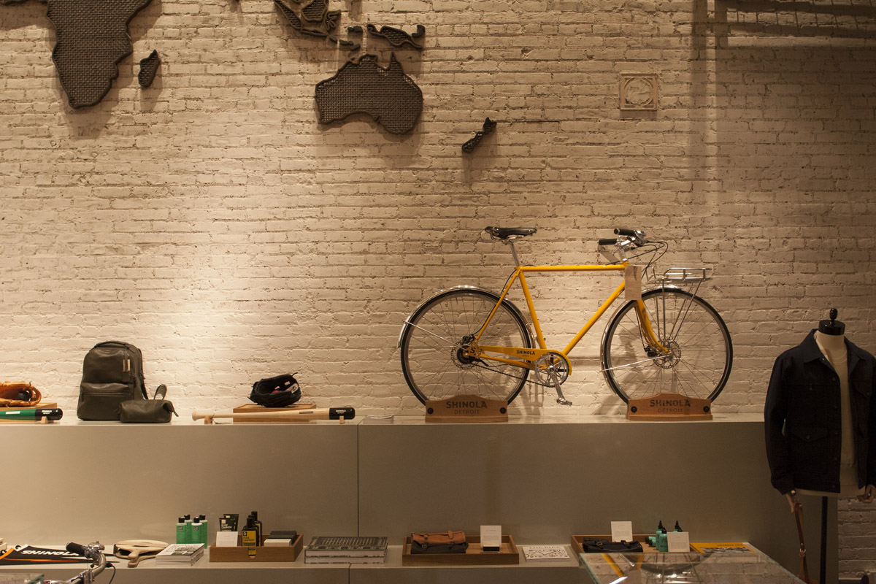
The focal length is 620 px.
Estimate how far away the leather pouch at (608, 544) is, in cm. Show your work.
Edge pixels: (582, 546), (642, 546)
Physical size ≈ 32.0 cm
Size in pixels = 642 − 582 = 60 px
Depth = focal length × physical size / size in pixels = 620 × 32.0 / 60 = 330.7 cm
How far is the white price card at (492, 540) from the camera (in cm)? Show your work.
Edge pixels: (490, 525), (490, 551)
Physical size ≈ 14.0 cm
Size in pixels = 551 − 525 = 26 px
Depth = focal length × physical size / size in pixels = 620 × 14.0 / 26 = 333.8 cm
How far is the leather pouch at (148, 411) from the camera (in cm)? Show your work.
Edge pixels: (119, 412), (176, 412)
Physical size ≈ 33.4 cm
Size in pixels = 176 − 119 = 57 px
Depth = focal length × physical size / size in pixels = 620 × 33.4 / 57 = 363.3 cm
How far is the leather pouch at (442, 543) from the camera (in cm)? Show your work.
Edge pixels: (411, 543), (467, 543)
Physical size ≈ 30.1 cm
Size in pixels = 467 − 411 = 56 px
Depth = focal length × physical size / size in pixels = 620 × 30.1 / 56 = 333.2 cm
